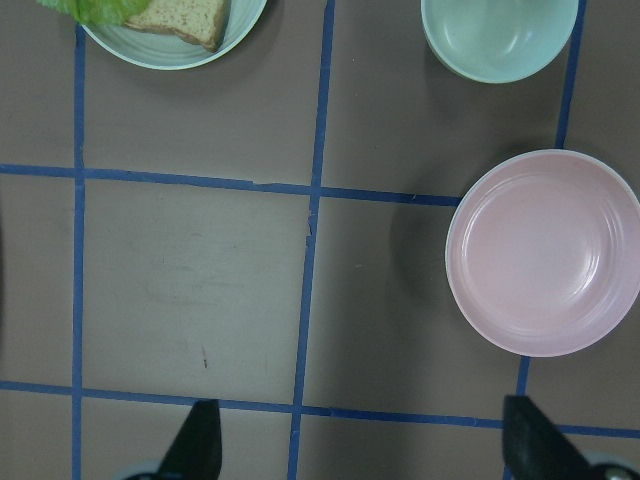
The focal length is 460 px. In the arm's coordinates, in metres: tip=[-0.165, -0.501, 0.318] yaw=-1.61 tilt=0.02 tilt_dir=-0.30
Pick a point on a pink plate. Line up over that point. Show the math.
Pink plate: at (543, 254)
Where the gripper would land: (335, 266)
Error right in the picture ≈ 0.216 m
Error up in the picture ≈ 0.008 m
Picture right, in the arm's axes = (cos(yaw), sin(yaw)) = (cos(-1.61), sin(-1.61)) = (-0.039, -0.999)
Picture up, in the arm's axes = (-sin(yaw), cos(yaw)) = (0.999, -0.039)
Move = error right × picture right + error up × picture up = 0.216 × (-0.039, -0.999) + 0.008 × (0.999, -0.039) = (0.000, -0.216) m
New position = tip + move = (-0.165, -0.501) + (0.000, -0.216) = (-0.165, -0.717) m
Distance to move = √(0.000² + (-0.216)²) = 0.216 m
Lined up already (within 0.02 m)? 0.216 ≥ 0.02, so no
